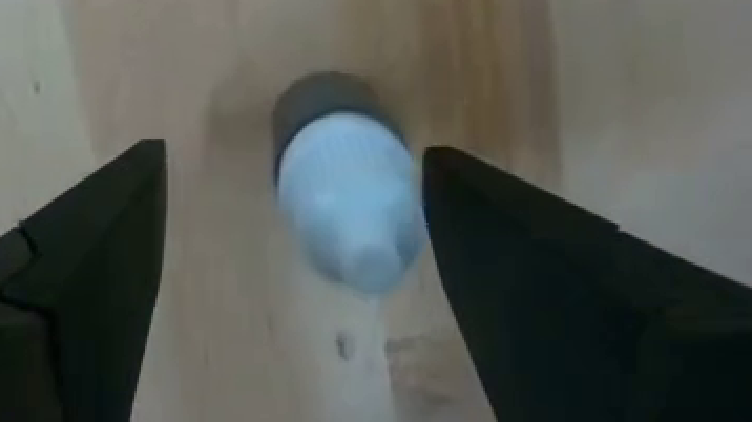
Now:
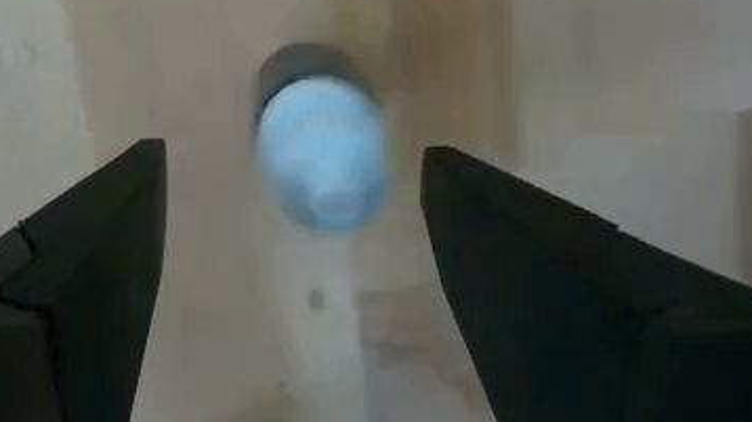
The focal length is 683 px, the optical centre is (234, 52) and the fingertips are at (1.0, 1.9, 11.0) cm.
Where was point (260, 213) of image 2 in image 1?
[285, 264]
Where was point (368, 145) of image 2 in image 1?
[400, 195]
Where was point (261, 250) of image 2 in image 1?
[286, 303]
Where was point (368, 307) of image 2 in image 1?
[400, 355]
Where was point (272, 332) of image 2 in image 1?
[297, 384]
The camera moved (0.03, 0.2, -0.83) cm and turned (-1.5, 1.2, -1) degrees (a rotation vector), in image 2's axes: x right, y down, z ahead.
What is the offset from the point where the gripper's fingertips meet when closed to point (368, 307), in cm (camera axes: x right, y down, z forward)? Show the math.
Same point in image 1: (400, 355)
Lens distortion: small
Without the rotation = (400, 355) rotated by (1.5, -1.2, 1) degrees = (378, 335)
Shift in y = 335 − 307 = 28 px
Pixels from centre = 335 − 52 = 283 px
Depth = (focal length × move down − pixels from centre × move ahead) / shift = (683 × 0.2 − 283 × (-0.83)) / 28 = (136.6 − (-234.89)) / 28 = 371.49 / 28 = 13.3 cm
Right of the camera = (x − centre x) × depth / focal length = (368 − 234) × 13.3 / 683 = 2.6 cm
Down from the camera = (y − centre y) × depth / focal length = (307 − 52) × 13.3 / 683 = 5.0 cm
From the fingertips = (right, down, depth) − fingertips = (2.6, 5.0, 13.3) − (1.0, 1.9, 11.0) = (1.6, 3.1, 2.3) cm
Between the fingers? no
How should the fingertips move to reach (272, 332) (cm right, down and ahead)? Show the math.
Same point in image 1: (297, 384)
Lens distortion: small
Without the rotation = (297, 384) rotated by (1.5, -1.2, 1) degrees = (276, 363)
Shift in y = 363 − 332 = 31 px
Pixels from centre = 363 − 52 = 311 px
Depth = (focal length × move down − pixels from centre × move ahead) / shift = (683 × 0.2 − 311 × (-0.83)) / 31 = (136.6 − (-258.13)) / 31 = 394.73 / 31 = 12.7 cm
Right of the camera = (x − centre x) × depth / focal length = (272 − 234) × 12.7 / 683 = 0.7 cm
Down from the camera = (y − centre y) × depth / focal length = (332 − 52) × 12.7 / 683 = 5.2 cm
From the fingertips = (right, down, depth) − fingertips = (0.7, 5.2, 12.7) − (1.0, 1.9, 11.0) = (-0.3, 3.3, 1.7) cm
Between the fingers? no
